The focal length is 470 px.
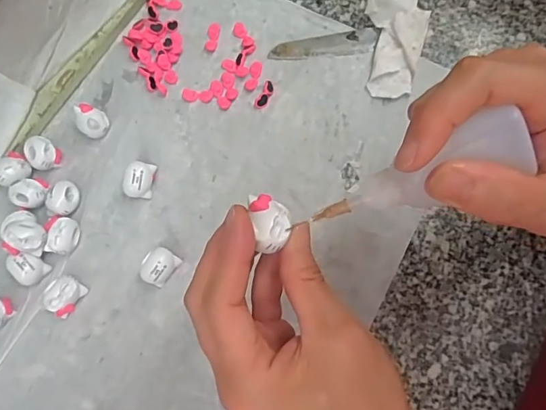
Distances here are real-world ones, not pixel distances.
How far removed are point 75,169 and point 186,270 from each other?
11.9 cm

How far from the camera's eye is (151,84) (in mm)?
373

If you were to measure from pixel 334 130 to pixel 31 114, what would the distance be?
9.08 inches

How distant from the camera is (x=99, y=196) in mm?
354

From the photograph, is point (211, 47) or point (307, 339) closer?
point (307, 339)

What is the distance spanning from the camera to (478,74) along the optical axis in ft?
0.552

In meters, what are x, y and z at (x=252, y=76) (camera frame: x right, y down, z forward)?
(-0.016, -0.102, 0.376)

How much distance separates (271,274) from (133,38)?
0.822 feet

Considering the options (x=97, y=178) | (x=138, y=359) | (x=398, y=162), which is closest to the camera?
(x=398, y=162)

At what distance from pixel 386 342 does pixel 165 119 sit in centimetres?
23.3

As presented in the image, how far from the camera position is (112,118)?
0.367 m

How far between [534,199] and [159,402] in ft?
0.853

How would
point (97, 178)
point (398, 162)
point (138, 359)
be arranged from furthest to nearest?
point (97, 178) > point (138, 359) > point (398, 162)

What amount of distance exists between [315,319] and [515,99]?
11.5 centimetres

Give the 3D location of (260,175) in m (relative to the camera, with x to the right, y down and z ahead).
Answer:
(-0.009, -0.022, 0.353)

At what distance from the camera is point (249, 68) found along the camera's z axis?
377 mm

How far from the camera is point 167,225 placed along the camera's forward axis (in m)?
0.346

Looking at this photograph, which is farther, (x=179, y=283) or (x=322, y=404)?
(x=179, y=283)

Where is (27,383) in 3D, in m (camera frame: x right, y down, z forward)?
(-0.166, 0.120, 0.318)

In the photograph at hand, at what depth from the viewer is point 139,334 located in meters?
0.326

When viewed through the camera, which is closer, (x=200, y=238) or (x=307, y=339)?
(x=307, y=339)

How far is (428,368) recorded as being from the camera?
32.0 centimetres

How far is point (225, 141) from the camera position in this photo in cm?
36.3
